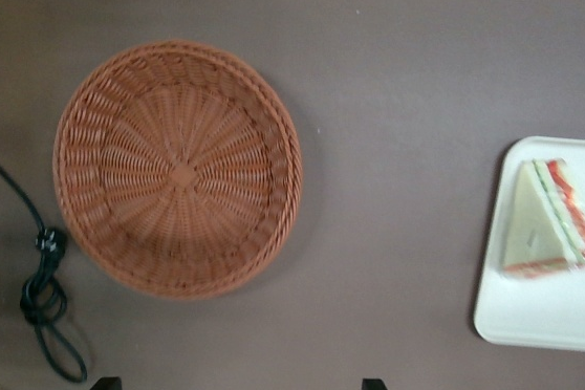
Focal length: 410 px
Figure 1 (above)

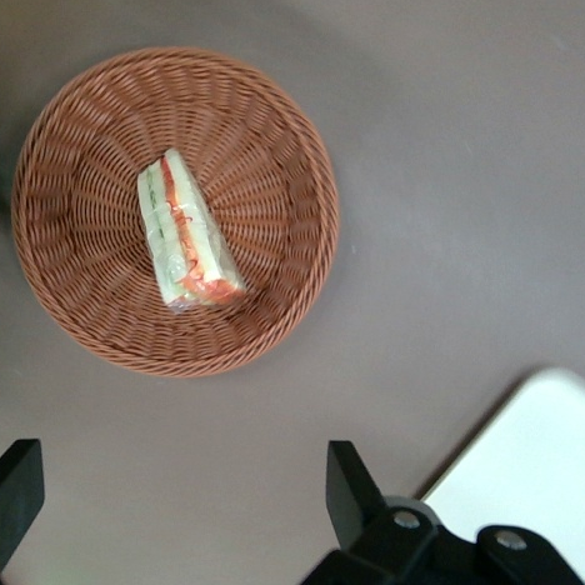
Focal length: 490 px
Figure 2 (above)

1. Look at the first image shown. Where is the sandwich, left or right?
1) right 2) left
1) right
